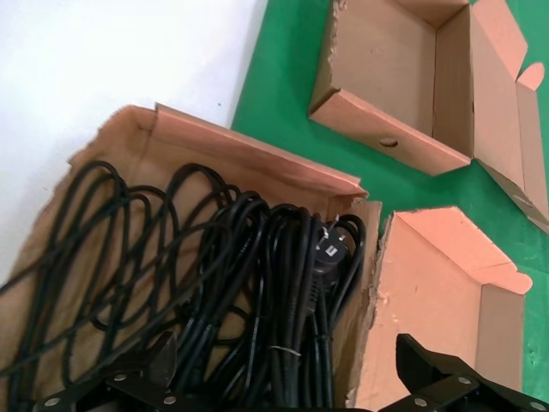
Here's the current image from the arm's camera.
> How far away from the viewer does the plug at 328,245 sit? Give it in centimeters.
~24.1 centimeters
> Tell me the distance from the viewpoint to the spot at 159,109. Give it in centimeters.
~22.8 centimeters
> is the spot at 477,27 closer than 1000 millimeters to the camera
Yes
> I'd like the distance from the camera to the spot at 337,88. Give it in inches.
~11.8 inches
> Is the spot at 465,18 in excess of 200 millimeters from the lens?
Yes
